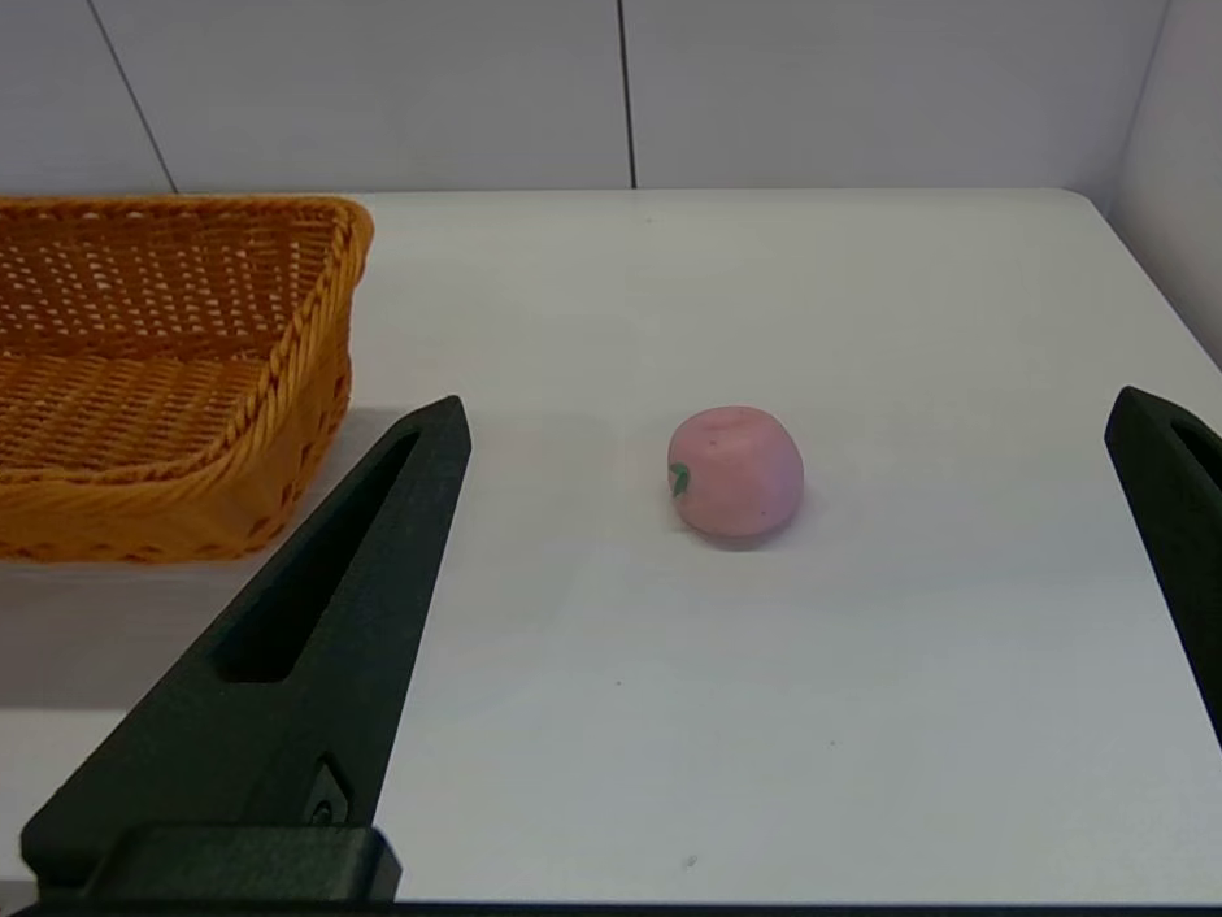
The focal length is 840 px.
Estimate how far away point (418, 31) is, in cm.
63.0
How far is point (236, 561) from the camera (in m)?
0.393
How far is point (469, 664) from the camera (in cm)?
35.1
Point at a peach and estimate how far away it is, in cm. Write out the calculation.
Location: (736, 470)
Edges: (669, 476), (804, 476)
Apparent size = 804 - 669 = 135 px
True size ~ 6.2 cm
Distance = focal length * true size / apparent size = 840 * 6.2 / 135 = 38.6 cm
